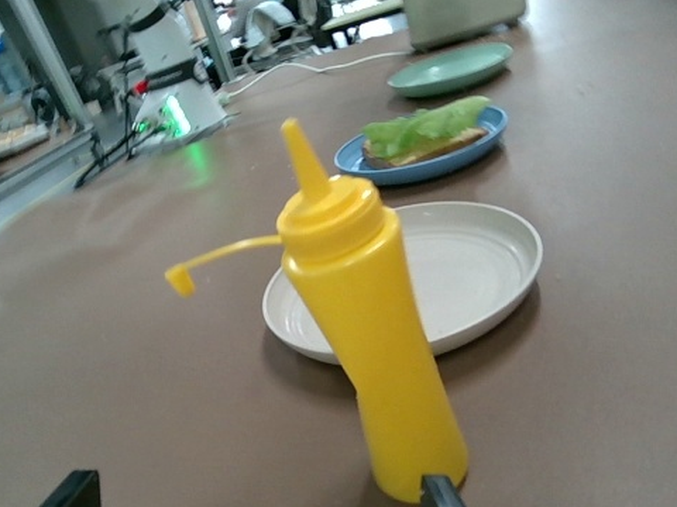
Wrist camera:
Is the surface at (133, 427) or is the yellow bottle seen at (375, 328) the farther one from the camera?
the surface at (133, 427)
